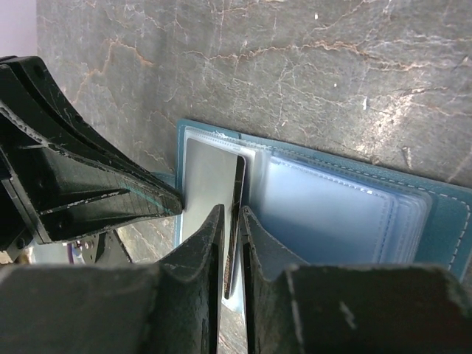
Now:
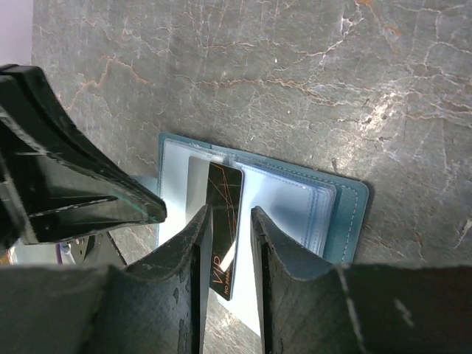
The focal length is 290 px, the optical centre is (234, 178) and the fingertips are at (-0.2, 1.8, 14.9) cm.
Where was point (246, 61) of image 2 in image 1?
[274, 23]
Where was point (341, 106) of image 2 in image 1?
[418, 70]
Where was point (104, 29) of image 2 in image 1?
[105, 8]
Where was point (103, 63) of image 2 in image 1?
[106, 48]
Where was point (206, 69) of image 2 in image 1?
[222, 40]
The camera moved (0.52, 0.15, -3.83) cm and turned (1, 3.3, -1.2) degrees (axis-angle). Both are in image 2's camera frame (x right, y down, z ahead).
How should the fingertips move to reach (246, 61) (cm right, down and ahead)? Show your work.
Match in image 1: (274, 23)
Lens distortion: small
Corrected for the turn = (274, 23) rotated by (-1, -3.3, 1.2) degrees = (260, 31)
Disparity in y = 31 - 61 = -30 px
Pixels from centre = 31 - 178 = -147 px
Depth = (focal length · move down - pixels from centre · move ahead) / disparity = (290 · 0.15 - (-147) · (-3.83)) / (-30) = (43.5 - 563.01) / (-30) = -519.51 / (-30) = 17.3 cm
Right of the camera = (x - centre x) · depth / focal length = (246 - 234) · 17.3 / 290 = 0.7 cm
Down from the camera = (y - centre y) · depth / focal length = (61 - 178) · 17.3 / 290 = -7.0 cm
Offset = (right, down, depth) - fingertips = (0.7, -7.0, 17.3) - (-0.2, 1.8, 14.9) = (0.9, -8.8, 2.4) cm
Between the fingers? no
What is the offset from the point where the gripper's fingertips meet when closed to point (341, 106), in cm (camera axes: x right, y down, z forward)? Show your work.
Match in image 1: (418, 70)
Lens distortion: small
Corrected for the turn = (418, 70) rotated by (-1, -3.3, 1.2) degrees = (396, 83)
Disparity in x = 396 - 341 = 55 px
Pixels from centre = 396 - 234 = 162 px
Depth = (focal length · move right - pixels from centre · move ahead) / disparity = (290 · 0.52 - 162 · (-3.83)) / 55 = (150.8 - (-620.46)) / 55 = 771.26 / 55 = 14.0 cm
Right of the camera = (x - centre x) · depth / focal length = (341 - 234) · 14.0 / 290 = 5.2 cm
Down from the camera = (y - centre y) · depth / focal length = (106 - 178) · 14.0 / 290 = -3.5 cm
Offset = (right, down, depth) - fingertips = (5.2, -3.5, 14.0) - (-0.2, 1.8, 14.9) = (5.4, -5.3, -0.9) cm
Between the fingers? no
